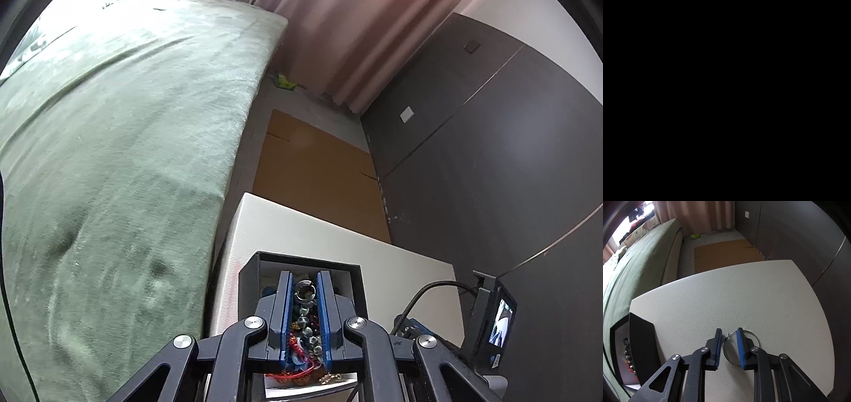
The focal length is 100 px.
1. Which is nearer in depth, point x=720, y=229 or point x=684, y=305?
point x=684, y=305
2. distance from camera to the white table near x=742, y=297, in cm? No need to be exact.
15
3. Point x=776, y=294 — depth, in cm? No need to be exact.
15
